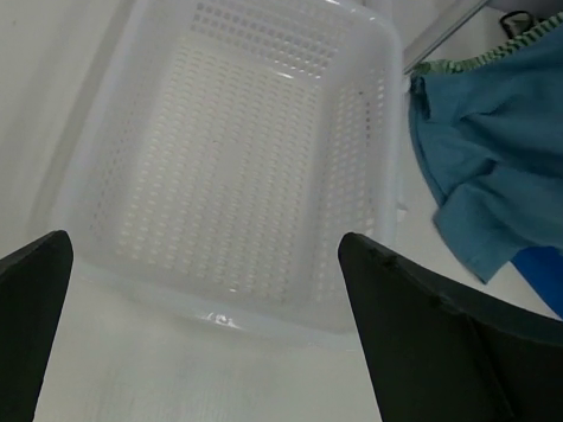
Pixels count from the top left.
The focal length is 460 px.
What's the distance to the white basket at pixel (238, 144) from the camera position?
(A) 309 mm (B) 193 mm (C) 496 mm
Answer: C
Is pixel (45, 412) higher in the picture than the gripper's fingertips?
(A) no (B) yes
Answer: A
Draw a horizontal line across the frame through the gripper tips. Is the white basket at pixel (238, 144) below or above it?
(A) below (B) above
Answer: B
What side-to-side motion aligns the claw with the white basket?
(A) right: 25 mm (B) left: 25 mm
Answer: A
